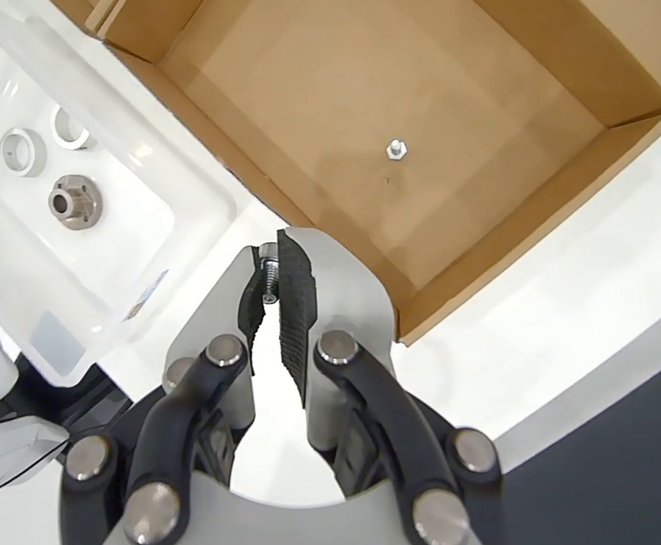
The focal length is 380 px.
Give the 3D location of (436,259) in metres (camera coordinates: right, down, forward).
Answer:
(0.083, -0.011, 0.314)

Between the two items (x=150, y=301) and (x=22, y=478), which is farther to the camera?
(x=22, y=478)

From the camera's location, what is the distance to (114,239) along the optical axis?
0.366m

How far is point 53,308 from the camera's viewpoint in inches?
14.08

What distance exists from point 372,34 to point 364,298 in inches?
10.49

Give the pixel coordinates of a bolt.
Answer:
(270, 273)

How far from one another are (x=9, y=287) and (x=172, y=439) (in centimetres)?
38.0

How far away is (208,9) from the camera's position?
301mm

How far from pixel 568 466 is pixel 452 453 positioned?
1155 mm

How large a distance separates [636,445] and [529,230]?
3.119 ft

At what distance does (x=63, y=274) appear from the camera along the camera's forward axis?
38.1 cm

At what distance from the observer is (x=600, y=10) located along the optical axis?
20.4cm

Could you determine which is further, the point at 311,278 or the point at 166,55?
the point at 166,55

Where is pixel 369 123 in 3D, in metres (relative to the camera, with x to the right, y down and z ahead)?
(0.029, -0.120, 0.301)

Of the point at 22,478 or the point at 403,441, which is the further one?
the point at 22,478

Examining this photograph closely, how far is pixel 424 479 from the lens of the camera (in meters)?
0.065

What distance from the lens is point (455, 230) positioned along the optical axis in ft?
1.007

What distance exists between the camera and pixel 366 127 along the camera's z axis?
30.1 centimetres
